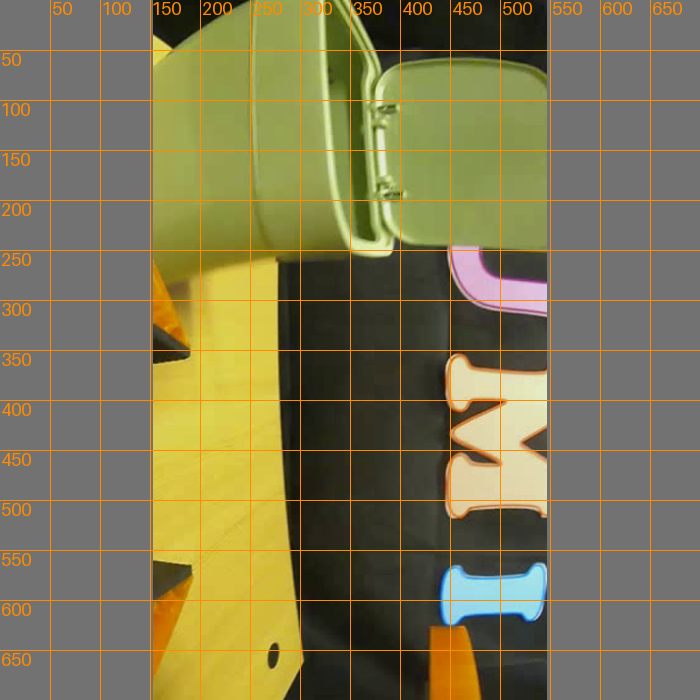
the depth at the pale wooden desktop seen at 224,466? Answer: Roughly 49.3 centimeters.
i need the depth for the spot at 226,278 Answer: Roughly 51.4 centimeters.
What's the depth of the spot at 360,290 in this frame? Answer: Roughly 76.3 centimeters.
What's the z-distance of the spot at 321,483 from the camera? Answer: Roughly 78.6 centimeters.
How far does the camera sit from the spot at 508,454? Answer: Roughly 69.0 centimeters.
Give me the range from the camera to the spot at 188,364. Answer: Roughly 43.2 centimeters.
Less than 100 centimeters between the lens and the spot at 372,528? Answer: Yes.
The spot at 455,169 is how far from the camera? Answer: Roughly 32.0 centimeters.
